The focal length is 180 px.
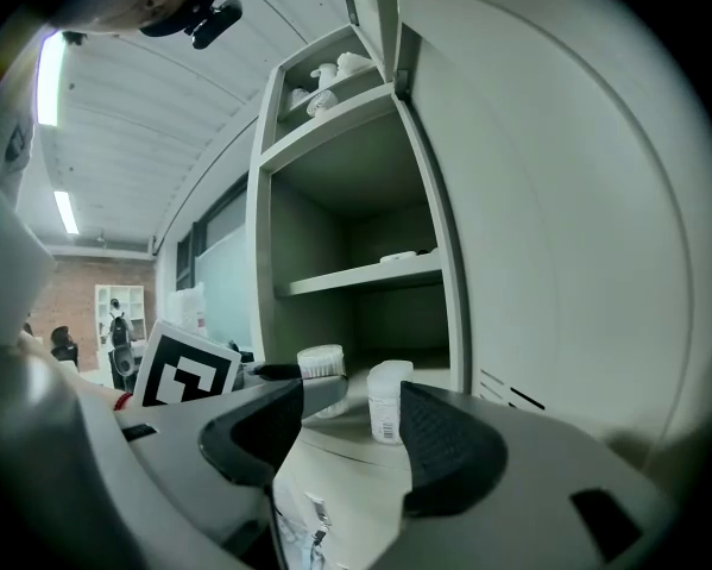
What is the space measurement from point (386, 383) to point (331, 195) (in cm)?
44.2

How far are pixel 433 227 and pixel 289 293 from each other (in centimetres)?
47.0

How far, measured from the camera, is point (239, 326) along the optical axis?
149.9 centimetres

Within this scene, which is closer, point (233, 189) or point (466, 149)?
point (466, 149)

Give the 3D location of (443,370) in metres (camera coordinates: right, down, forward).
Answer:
(0.192, 0.184, 0.346)

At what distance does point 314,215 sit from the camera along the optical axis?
0.45 meters

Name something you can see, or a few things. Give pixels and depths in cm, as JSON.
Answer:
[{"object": "white bottle", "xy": [386, 399], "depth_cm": 16.5}]

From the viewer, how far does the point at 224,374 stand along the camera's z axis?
3.85 inches

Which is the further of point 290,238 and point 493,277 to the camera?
point 290,238

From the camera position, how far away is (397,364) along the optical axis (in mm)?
211

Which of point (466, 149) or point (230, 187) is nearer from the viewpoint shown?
point (466, 149)

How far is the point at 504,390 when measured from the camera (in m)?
0.09

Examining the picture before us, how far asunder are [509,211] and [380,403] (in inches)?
7.70

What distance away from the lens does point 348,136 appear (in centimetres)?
25.7

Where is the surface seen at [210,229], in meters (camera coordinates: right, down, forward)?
(-1.932, -0.769, 1.948)

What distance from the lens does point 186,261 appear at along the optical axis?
2.16 meters

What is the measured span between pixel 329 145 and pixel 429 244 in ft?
1.31

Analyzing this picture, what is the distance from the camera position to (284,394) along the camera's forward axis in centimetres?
7.2
